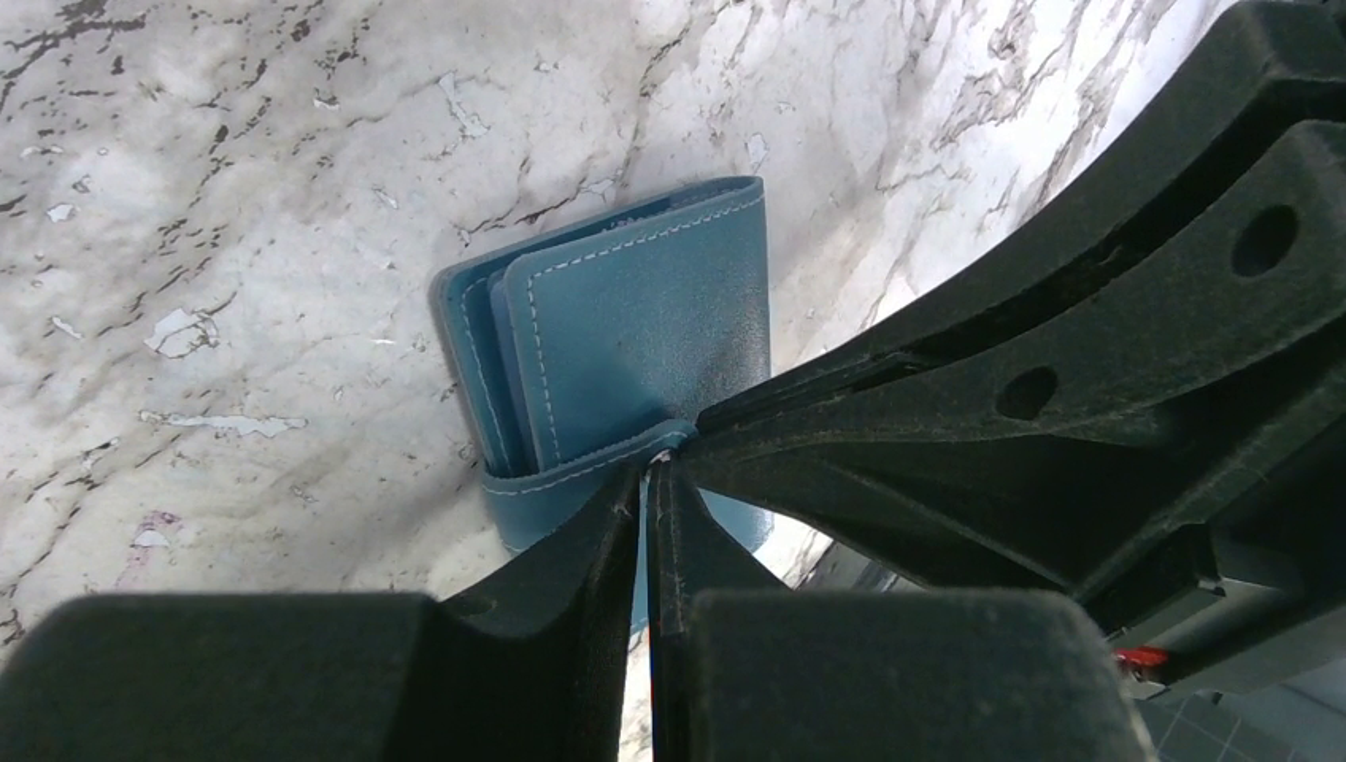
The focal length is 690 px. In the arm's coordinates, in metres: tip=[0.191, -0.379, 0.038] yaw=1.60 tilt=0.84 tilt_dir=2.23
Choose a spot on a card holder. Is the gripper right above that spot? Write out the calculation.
Card holder: pixel (635, 340)
Where the gripper would land: (576, 433)
Offset right in the picture ≈ 0.003 m
Offset up in the picture ≈ 0.028 m
Picture right, in the arm's axes = (cos(yaw), sin(yaw)) = (cos(1.60), sin(1.60)) = (-0.029, 1.000)
Picture up, in the arm's axes = (-sin(yaw), cos(yaw)) = (-1.000, -0.029)
Move = offset right · picture right + offset up · picture up = 0.003 · (-0.029, 1.000) + 0.028 · (-1.000, -0.029) = (-0.028, 0.002) m
New position = tip + move = (0.191, -0.379) + (-0.028, 0.002) = (0.163, -0.377) m
Distance to move = √((-0.028)² + 0.002²) = 0.028 m
Lined up (within 0.02 m)? 0.028 ≥ 0.02, so no
